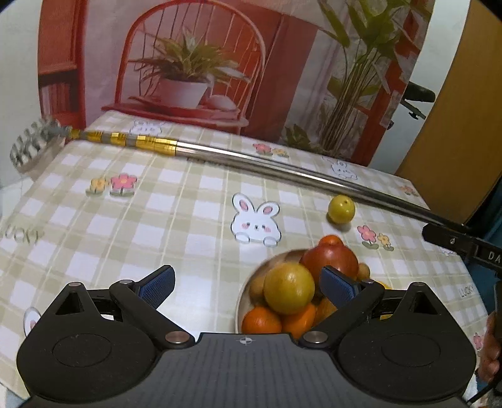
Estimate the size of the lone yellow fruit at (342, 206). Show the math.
Physical size ≈ 4.6 cm
Opposite edges: (334, 224), (348, 196)
Size in pixels = √((348 − 334)² + (224 − 196)²) = 31 px
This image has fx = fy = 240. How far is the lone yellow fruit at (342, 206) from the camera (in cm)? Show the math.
Distance = focal length × physical size ÷ size in pixels = 240 × 4.6 ÷ 31 = 35.6 cm
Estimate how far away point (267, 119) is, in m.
0.642
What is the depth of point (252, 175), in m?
0.379
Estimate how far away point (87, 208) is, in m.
0.244
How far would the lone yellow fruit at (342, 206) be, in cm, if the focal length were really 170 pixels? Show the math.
Distance = focal length × physical size ÷ size in pixels = 170 × 4.6 ÷ 31 = 25.2 cm
